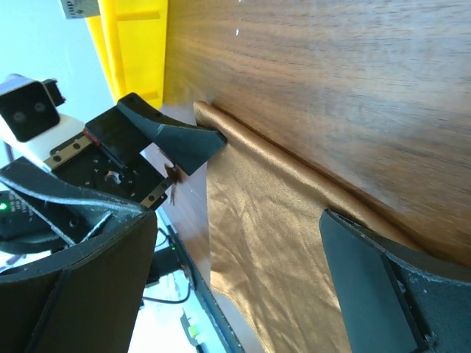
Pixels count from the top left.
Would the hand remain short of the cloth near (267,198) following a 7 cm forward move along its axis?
no
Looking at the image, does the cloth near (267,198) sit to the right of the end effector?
yes
